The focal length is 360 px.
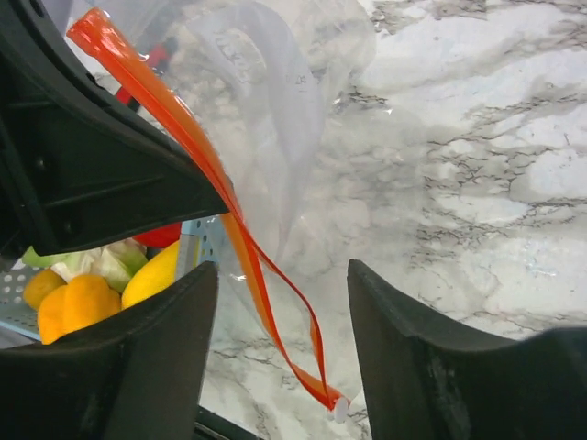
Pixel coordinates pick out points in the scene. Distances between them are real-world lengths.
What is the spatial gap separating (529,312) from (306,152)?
0.262 metres

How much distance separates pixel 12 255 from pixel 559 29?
0.437 meters

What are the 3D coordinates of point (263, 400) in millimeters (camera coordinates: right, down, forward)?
(-35, 194, 390)

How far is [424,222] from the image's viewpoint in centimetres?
34.8

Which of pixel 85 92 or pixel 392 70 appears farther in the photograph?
pixel 392 70

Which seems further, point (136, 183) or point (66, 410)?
point (136, 183)

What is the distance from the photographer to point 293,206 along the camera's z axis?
40.0 centimetres

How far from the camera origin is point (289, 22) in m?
0.428

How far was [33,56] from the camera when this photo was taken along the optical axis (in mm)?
124

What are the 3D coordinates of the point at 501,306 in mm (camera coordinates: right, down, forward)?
(182, 75, 317)

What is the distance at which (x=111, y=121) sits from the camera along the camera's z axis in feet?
0.472

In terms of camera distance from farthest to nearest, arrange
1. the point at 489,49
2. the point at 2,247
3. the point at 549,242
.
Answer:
the point at 489,49, the point at 549,242, the point at 2,247

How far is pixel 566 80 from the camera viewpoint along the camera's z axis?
31.6 cm

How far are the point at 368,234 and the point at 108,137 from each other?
27.1 centimetres

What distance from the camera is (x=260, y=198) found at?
1.354ft

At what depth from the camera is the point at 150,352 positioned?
0.080 metres

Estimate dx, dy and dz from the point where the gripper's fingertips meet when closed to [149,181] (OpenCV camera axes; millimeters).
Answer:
(-59, -38, 11)

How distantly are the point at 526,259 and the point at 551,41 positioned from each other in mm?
200

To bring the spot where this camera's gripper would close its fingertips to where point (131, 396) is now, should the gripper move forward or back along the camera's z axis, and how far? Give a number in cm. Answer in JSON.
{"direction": "back", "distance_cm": 7.8}

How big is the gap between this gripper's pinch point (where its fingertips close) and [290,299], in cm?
24.9

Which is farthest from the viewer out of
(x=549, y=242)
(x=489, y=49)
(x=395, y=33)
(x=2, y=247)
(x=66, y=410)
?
(x=395, y=33)

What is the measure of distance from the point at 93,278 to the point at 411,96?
15.12 inches

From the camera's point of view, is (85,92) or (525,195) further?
(525,195)

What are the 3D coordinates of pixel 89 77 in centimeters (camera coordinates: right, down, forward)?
(-9.2, -6.5, 15.9)

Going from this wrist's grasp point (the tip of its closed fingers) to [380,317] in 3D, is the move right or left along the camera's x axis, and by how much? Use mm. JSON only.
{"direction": "right", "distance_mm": 28}

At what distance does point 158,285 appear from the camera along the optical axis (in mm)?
364

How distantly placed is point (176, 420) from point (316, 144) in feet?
1.100
